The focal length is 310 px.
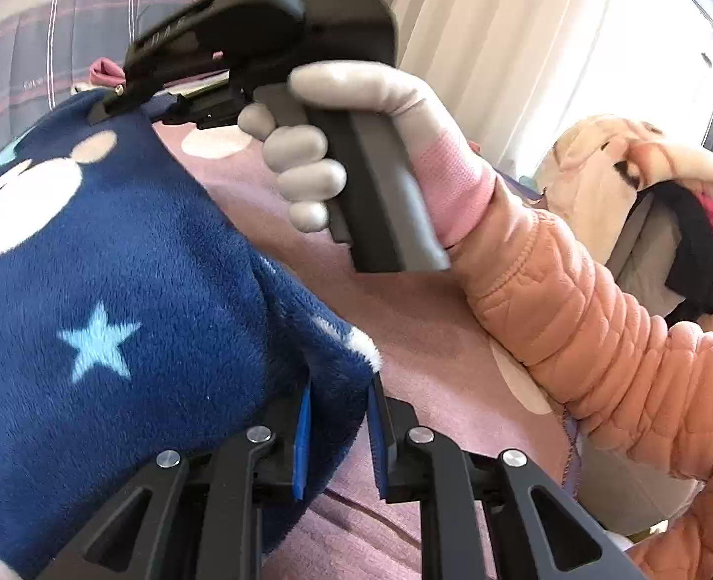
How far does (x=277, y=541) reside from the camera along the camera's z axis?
7.3cm

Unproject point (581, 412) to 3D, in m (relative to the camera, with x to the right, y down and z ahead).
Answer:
(0.153, 0.081, 0.153)

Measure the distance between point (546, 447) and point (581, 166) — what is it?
0.476 metres

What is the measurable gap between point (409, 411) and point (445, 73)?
112.8cm

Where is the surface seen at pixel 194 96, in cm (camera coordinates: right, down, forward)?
(-10.7, -13.3, 15.6)

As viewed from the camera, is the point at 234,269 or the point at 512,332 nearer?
the point at 234,269

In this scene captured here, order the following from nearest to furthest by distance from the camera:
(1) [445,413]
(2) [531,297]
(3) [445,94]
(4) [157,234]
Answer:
(4) [157,234]
(1) [445,413]
(2) [531,297]
(3) [445,94]

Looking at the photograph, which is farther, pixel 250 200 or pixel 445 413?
pixel 250 200

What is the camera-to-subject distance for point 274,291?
10.8cm

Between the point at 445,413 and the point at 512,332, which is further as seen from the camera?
the point at 512,332

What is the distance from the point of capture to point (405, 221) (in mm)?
120

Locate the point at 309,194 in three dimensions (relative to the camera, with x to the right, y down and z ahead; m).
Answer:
(-0.019, -0.039, 0.121)

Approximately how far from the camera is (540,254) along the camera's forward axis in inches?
5.85

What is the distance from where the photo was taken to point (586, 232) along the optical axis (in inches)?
13.93

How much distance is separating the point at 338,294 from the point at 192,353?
93mm

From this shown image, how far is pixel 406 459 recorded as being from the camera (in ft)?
0.225

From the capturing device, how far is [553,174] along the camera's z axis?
53.0 centimetres

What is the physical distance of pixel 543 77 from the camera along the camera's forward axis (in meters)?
0.673

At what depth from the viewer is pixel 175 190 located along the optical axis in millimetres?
116

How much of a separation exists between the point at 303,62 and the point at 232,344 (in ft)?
0.391

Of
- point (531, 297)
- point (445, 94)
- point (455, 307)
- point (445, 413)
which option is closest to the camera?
point (445, 413)

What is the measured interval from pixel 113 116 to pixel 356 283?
0.622 feet
